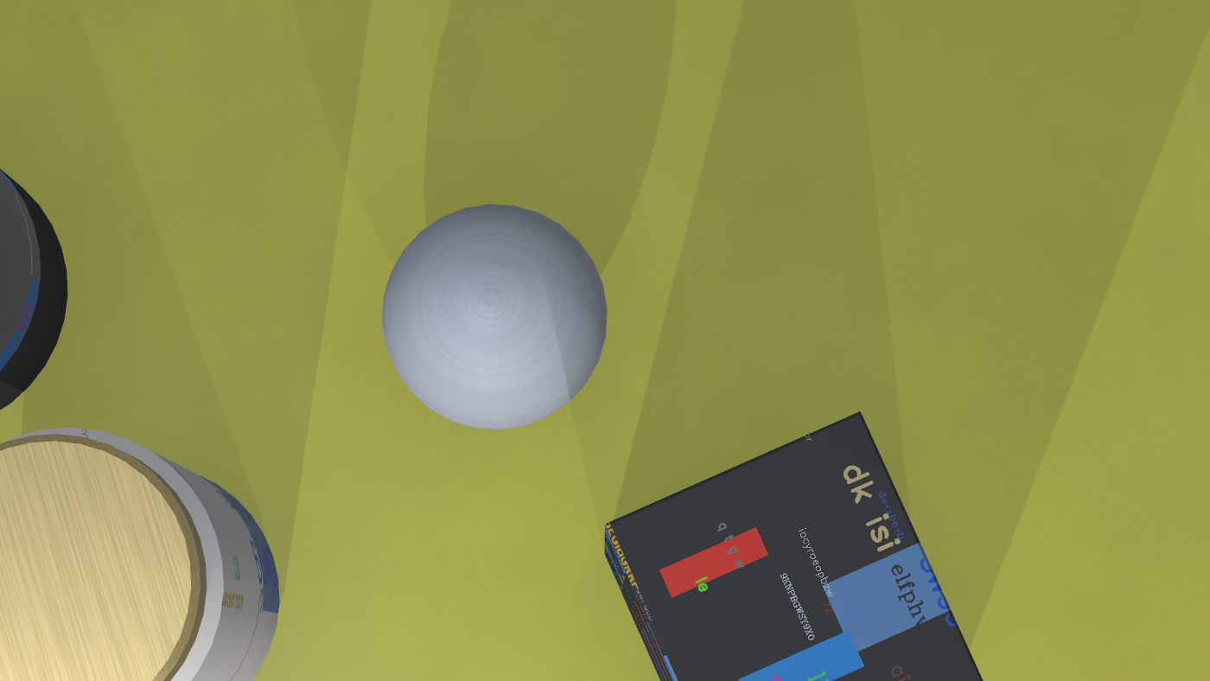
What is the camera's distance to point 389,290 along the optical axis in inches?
30.09

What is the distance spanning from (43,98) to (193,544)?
0.710 feet

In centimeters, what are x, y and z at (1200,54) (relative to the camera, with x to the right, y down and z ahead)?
(18.7, -9.0, 82.0)

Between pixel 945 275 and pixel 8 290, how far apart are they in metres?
0.284

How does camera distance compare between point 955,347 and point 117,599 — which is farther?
point 955,347

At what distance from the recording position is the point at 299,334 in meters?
0.809

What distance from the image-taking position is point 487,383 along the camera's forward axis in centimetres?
74.8

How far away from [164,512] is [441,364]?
4.60 inches

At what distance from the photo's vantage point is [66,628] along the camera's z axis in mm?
654

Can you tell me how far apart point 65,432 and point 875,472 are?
210 mm

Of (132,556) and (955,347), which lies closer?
(132,556)

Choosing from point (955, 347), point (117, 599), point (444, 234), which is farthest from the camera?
point (955, 347)

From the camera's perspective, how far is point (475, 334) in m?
0.743

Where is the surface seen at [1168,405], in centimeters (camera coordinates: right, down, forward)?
(17.4, 2.0, 80.6)

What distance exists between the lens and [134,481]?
25.95 inches

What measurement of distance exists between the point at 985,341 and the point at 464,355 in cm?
17.0

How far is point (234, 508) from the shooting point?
757mm

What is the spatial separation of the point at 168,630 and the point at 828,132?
278 mm

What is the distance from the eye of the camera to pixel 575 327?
753 mm

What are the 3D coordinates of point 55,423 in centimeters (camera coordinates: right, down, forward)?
(-16.9, 2.6, 80.5)

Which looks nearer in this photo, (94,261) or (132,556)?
(132,556)

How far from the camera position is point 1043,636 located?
2.615ft

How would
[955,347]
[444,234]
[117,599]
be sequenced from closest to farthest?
[117,599]
[444,234]
[955,347]
